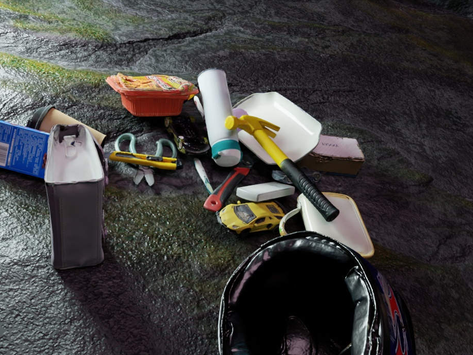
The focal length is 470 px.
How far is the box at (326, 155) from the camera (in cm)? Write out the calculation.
Edges: (297, 162), (358, 172)
Physical span across the line of sight ≈ 14.8 cm
Span in pixels = sqrt((358 - 297)^2 + (172 - 162)^2) = 62 px
Depth = focal length * physical span / span in pixels = 470 * 14.8 / 62 = 112.2 cm
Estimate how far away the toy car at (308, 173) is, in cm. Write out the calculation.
Edges: (272, 177), (322, 174)
Physical span across the line of sight ≈ 11.2 cm
Span in pixels = sqrt((322 - 272)^2 + (177 - 174)^2) = 50 px
Depth = focal length * physical span / span in pixels = 470 * 11.2 / 50 = 105.3 cm
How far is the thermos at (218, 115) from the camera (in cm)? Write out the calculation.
Edges: (209, 68), (228, 166)
Physical span across the line of sight ≈ 22.3 cm
Span in pixels = sqrt((228 - 209)^2 + (166 - 68)^2) = 100 px
Depth = focal length * physical span / span in pixels = 470 * 22.3 / 100 = 104.8 cm
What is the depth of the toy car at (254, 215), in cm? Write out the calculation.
Edges: (216, 216), (284, 215)
Physical span across the line of sight ≈ 13.2 cm
Span in pixels = sqrt((284 - 216)^2 + (216 - 215)^2) = 68 px
Depth = focal length * physical span / span in pixels = 470 * 13.2 / 68 = 91.2 cm
